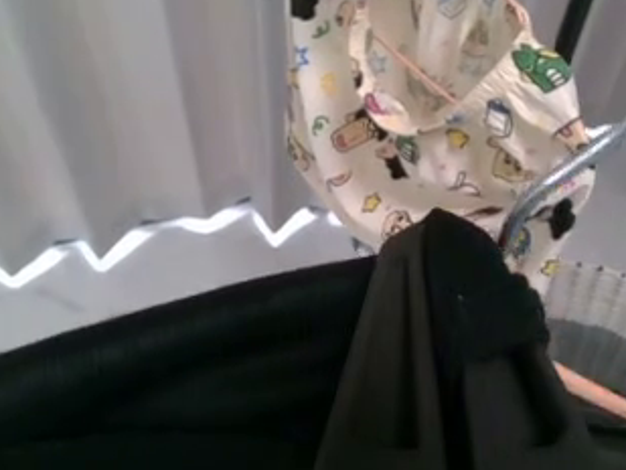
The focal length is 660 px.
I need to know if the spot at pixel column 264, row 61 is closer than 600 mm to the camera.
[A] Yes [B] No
[B]
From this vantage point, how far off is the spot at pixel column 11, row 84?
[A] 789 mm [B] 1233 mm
[B]
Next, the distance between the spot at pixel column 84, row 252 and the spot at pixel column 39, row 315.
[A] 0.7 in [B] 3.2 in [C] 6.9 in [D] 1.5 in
[C]
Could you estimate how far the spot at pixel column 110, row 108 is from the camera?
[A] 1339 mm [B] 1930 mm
[A]
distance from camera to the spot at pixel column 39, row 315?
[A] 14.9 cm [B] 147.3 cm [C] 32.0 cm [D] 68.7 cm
[B]
